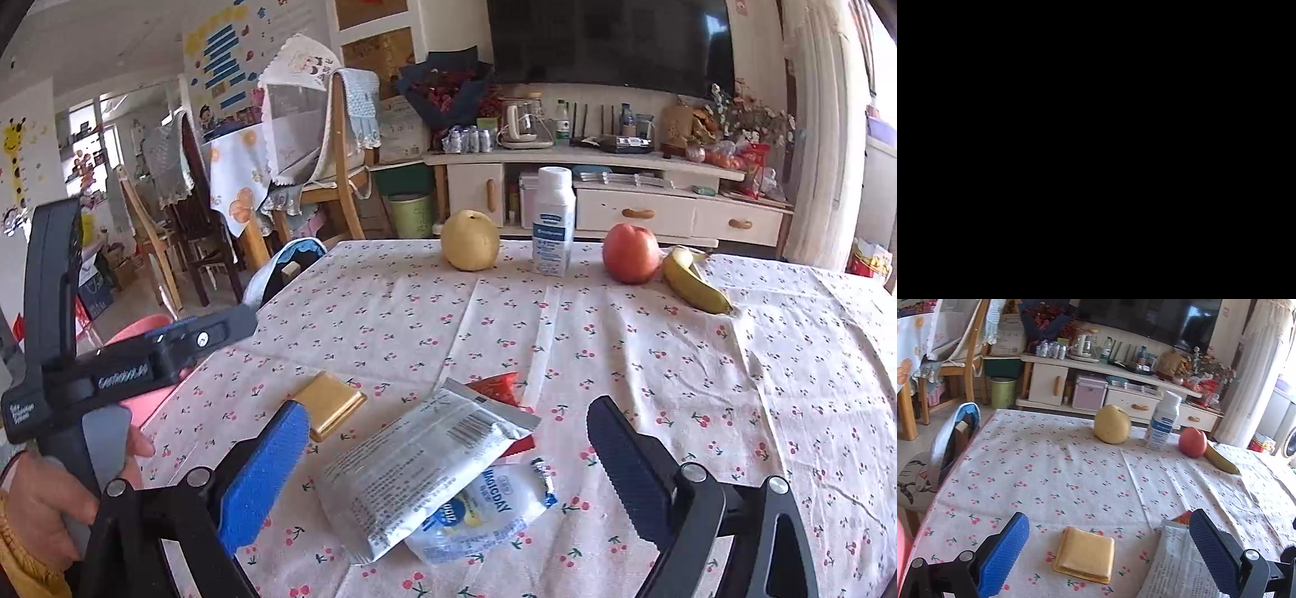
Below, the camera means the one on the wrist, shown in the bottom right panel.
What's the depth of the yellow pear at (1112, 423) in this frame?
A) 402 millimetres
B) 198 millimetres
A) 402 millimetres
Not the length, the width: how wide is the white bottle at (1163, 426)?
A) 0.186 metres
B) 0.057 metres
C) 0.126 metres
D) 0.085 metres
B) 0.057 metres
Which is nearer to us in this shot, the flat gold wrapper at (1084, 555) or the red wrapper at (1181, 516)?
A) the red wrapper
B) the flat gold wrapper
B) the flat gold wrapper
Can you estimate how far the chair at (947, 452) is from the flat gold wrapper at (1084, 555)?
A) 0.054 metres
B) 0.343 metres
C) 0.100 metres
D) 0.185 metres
B) 0.343 metres
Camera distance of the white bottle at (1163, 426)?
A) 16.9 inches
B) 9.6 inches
A) 16.9 inches
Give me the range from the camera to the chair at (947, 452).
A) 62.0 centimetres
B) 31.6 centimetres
B) 31.6 centimetres
